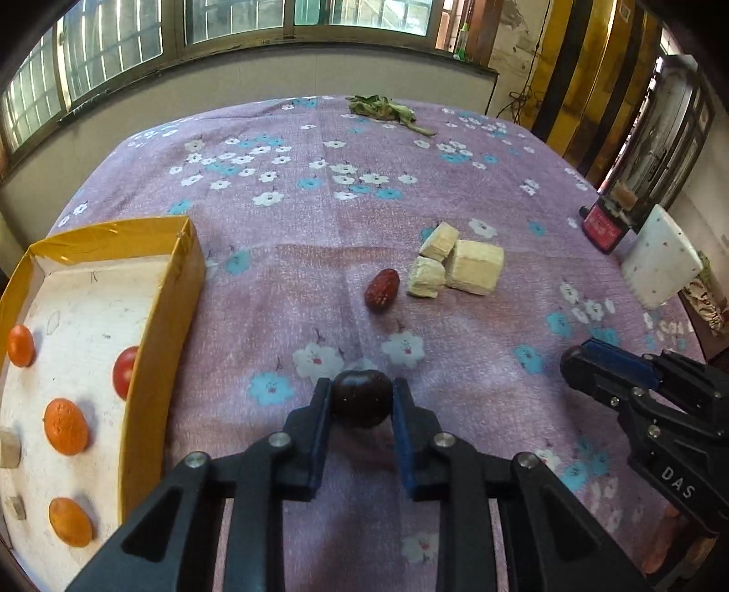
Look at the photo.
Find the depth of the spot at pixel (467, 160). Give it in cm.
Looks like 30.3 cm.
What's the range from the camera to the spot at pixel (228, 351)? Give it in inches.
About 5.6 in.
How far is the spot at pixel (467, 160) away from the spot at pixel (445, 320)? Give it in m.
Looks like 0.258 m.
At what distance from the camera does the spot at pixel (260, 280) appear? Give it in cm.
I'd estimate 16.2 cm.
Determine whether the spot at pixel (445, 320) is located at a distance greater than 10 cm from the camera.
yep
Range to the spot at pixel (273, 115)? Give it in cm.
The depth is 33.8 cm.
